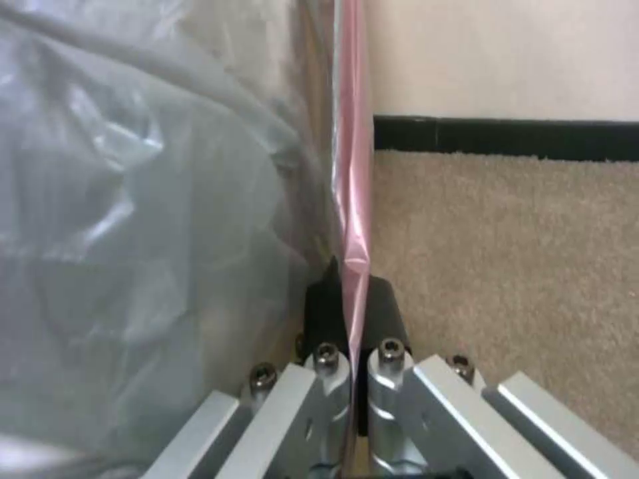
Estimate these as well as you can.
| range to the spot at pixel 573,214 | 46.5 cm |
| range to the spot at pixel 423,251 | 45.8 cm |
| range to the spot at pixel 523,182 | 51.5 cm |
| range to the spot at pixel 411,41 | 53.3 cm |
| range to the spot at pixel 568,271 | 41.1 cm |
